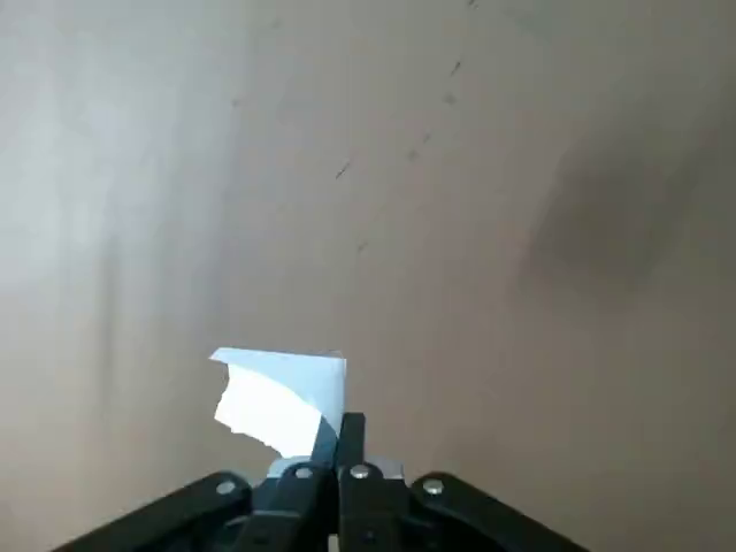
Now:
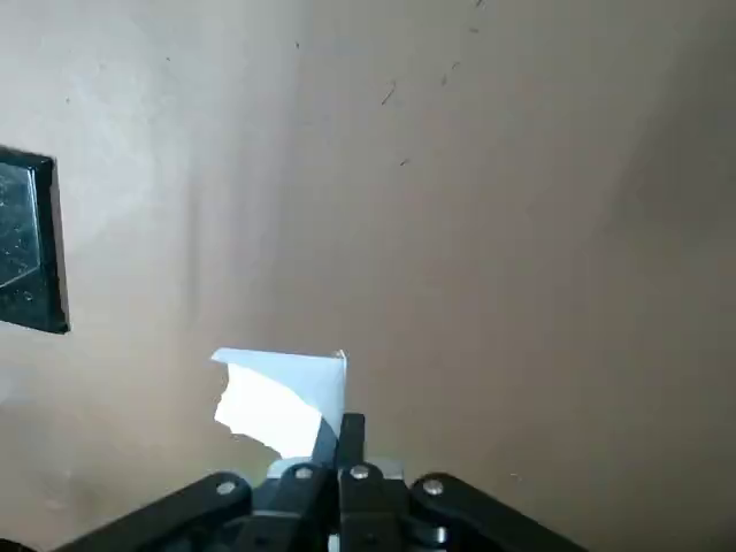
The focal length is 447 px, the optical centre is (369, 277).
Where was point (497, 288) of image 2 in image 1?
[471, 397]
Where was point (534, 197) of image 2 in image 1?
[518, 296]
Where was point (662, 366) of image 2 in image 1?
[668, 498]
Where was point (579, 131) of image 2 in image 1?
[574, 224]
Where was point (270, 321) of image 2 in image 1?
[199, 417]
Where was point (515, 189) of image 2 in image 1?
[496, 286]
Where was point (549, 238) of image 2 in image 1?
[534, 345]
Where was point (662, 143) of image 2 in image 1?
[674, 244]
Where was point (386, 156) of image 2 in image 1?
[341, 239]
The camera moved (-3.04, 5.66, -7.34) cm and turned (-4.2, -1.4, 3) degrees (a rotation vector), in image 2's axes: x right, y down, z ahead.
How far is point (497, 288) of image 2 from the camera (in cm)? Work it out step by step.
Same point in image 1: (471, 397)
Lens distortion: small
With the camera's turn undone = (471, 397) rotated by (4.2, 1.4, -3) degrees = (486, 357)
Shift in y = 357 − 288 = 69 px
Pixels from centre = 357 − 277 = 80 px
Depth = (focal length × move down − pixels from centre × move ahead) / shift = (447 × 5.66 − 80 × (-7.34)) / 69 = (2530.02 − (-587.2)) / 69 = 3117.22 / 69 = 45.2 cm
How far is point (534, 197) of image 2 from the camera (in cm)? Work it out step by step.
Same point in image 1: (518, 296)
Lens distortion: small
With the camera's turn undone = (518, 296) rotated by (4.2, 1.4, -3) degrees = (530, 255)
Shift in y = 255 − 197 = 58 px
Pixels from centre = 255 − 277 = -22 px
Depth = (focal length × move down − pixels from centre × move ahead) / shift = (447 × 5.66 − (-22) × (-7.34)) / 58 = (2530.02 − 161.48) / 58 = 2368.54 / 58 = 40.8 cm
